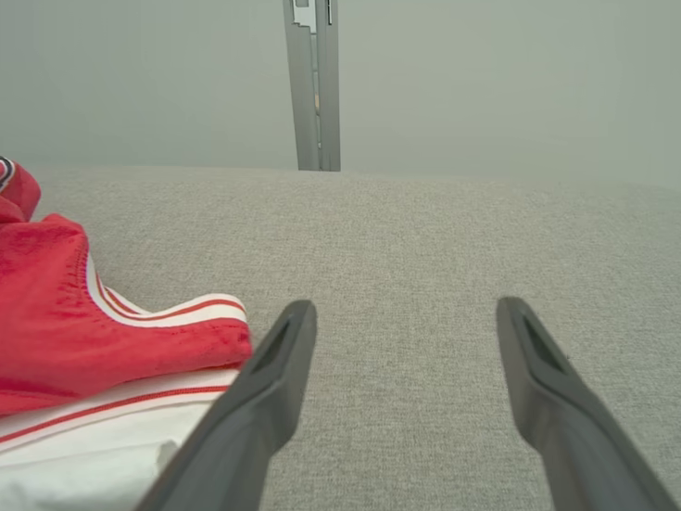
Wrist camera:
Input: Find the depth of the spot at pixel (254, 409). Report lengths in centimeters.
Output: Depth: 7.9 centimeters.
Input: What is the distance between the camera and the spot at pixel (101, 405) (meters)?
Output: The camera is 0.215 meters from the spot at pixel (101, 405).
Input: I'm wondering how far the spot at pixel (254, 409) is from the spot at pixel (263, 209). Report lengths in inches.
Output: roughly 12.6 inches
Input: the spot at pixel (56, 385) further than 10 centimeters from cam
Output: Yes
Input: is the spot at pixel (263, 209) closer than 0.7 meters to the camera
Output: Yes
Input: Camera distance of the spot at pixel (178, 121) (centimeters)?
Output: Its depth is about 77.8 centimeters.
